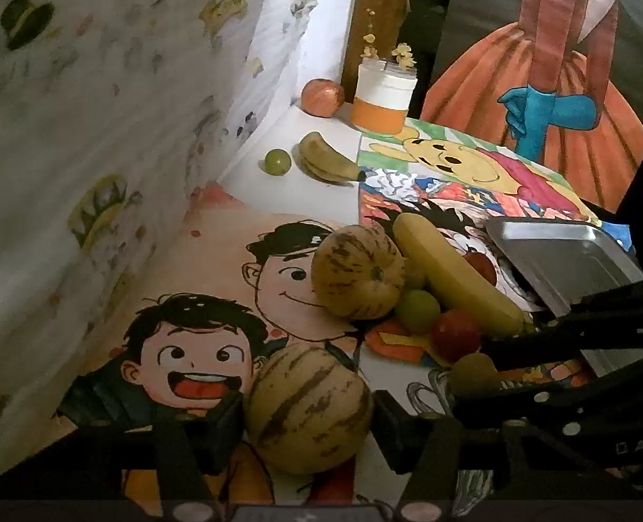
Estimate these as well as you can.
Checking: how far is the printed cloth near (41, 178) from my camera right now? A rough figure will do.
9 cm
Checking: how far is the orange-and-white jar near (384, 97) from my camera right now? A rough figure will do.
49 cm
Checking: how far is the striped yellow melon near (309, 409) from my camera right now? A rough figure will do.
12 cm
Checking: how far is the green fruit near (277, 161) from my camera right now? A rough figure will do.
36 cm
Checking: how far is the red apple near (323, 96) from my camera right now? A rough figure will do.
52 cm
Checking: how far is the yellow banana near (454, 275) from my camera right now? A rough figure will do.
23 cm
